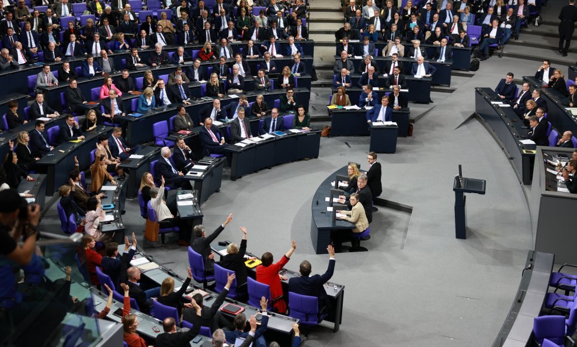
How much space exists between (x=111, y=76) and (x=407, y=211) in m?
8.48

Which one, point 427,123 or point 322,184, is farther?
point 427,123

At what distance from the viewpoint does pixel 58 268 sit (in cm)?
476

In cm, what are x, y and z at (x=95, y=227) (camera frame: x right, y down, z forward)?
(-317, 88, 1066)

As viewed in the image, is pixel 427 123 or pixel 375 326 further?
pixel 427 123

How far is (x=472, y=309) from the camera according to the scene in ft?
32.8

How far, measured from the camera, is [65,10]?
65.8ft

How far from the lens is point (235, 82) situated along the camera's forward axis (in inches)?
709

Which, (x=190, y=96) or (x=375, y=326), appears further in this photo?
(x=190, y=96)

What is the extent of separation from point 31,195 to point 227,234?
140 inches

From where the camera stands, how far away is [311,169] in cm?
1565

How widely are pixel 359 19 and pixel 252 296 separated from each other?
14881 millimetres

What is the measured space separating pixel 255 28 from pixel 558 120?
993cm

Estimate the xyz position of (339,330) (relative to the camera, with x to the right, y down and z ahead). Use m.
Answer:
(0.75, 2.31, 9.56)

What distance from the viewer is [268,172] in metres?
15.5

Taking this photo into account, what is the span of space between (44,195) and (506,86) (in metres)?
11.9

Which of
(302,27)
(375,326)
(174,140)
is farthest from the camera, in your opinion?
(302,27)

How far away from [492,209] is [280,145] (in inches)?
206

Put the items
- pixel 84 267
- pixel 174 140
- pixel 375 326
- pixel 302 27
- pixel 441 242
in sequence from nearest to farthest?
pixel 84 267, pixel 375 326, pixel 441 242, pixel 174 140, pixel 302 27

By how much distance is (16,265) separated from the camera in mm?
4402

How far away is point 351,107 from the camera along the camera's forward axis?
17422 millimetres

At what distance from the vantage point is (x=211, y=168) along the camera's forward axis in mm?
13789

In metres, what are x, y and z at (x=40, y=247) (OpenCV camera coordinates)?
(-1.71, 0.51, 4.48)
